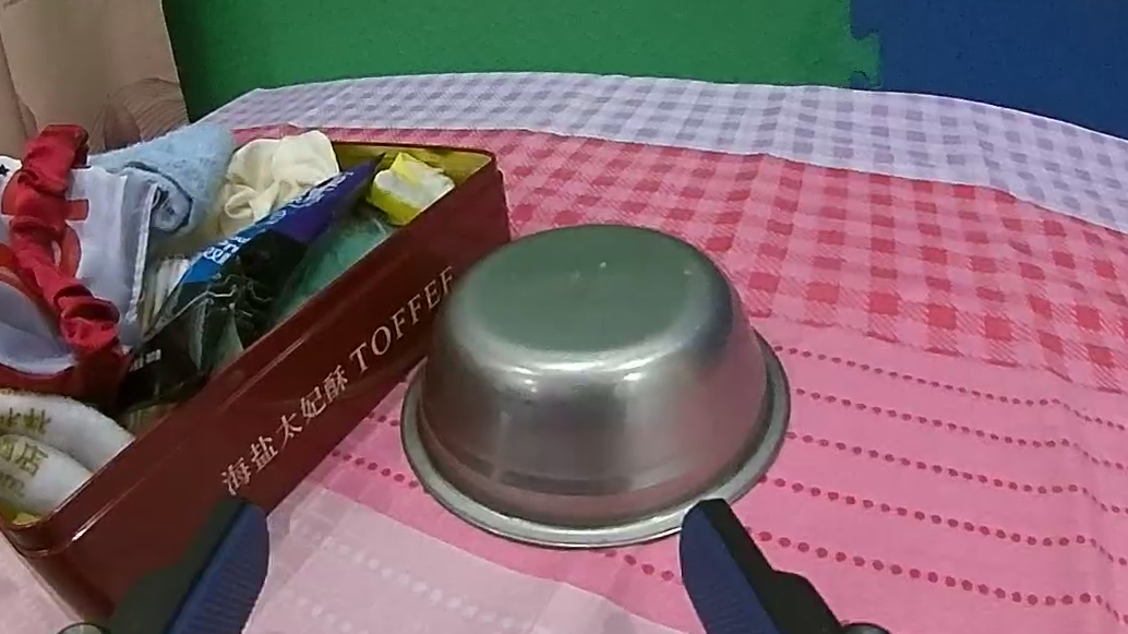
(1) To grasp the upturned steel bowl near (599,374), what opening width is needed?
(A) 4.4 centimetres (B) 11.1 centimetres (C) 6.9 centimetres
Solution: B
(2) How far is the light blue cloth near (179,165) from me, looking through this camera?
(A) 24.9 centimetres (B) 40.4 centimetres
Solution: A
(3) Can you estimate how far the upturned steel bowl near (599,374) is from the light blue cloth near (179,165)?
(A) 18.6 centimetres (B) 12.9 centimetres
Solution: A
